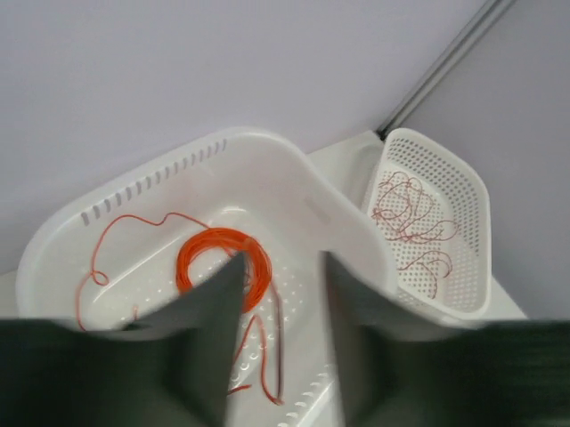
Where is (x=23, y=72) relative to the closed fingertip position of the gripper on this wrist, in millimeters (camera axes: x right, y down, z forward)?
(-159, -115, 74)

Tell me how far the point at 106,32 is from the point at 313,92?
0.29 meters

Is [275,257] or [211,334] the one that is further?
[275,257]

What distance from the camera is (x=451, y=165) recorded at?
2.292 feet

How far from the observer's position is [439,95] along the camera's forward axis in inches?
28.65

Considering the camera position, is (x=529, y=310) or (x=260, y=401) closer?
(x=260, y=401)

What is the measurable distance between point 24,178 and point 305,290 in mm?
363

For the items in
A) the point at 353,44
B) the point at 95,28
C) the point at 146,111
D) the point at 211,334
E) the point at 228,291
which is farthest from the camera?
the point at 353,44

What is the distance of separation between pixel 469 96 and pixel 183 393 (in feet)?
2.63

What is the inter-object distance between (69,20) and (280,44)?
0.634 ft

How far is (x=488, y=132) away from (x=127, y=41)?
694mm

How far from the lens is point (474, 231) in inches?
26.01

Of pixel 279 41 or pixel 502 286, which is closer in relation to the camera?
pixel 279 41

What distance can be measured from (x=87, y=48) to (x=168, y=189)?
171 millimetres

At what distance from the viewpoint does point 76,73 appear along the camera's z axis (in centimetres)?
24.4

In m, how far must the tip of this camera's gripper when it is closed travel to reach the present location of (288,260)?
0.38

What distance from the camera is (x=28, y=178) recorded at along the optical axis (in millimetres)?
303

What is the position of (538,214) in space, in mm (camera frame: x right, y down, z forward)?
(525, -17, 666)

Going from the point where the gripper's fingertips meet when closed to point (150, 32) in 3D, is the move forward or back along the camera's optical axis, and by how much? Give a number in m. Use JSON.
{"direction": "forward", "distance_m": 0.101}

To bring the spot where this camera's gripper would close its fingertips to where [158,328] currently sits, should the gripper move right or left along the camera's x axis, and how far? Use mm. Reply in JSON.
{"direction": "left", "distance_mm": 22}

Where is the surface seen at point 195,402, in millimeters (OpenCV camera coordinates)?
(-15, 35, 67)

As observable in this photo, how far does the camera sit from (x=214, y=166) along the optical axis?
421mm

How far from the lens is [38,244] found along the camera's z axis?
0.931ft

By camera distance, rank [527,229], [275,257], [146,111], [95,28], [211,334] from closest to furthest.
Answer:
[211,334], [95,28], [146,111], [275,257], [527,229]

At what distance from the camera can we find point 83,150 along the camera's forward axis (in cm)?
31.3

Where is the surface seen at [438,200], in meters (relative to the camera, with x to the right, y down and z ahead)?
(0.336, -0.046, 0.701)

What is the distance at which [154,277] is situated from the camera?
1.449 ft
